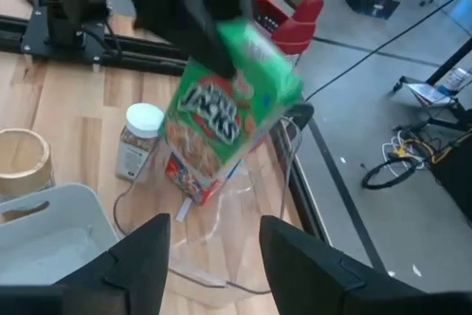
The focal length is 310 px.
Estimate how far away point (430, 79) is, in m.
2.593
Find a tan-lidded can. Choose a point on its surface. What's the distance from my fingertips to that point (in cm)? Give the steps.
Where the fingertips would meet: at (223, 225), depth ≈ 10.9 cm
Tan-lidded can: at (15, 153), depth ≈ 28.0 cm
Ahead = object depth − fingertip depth = 28.0 − 10.9 = 17.1 cm
Right of the fingertips ≈ -17.3 cm
Down from the fingertips ≈ -3.7 cm
Distance = √(ahead² + right² + down²) = √(17.1² + (-17.3)² + (-3.7)²) = 24.6 cm
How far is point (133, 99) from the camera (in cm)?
51.4
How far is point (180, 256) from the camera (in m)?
0.379
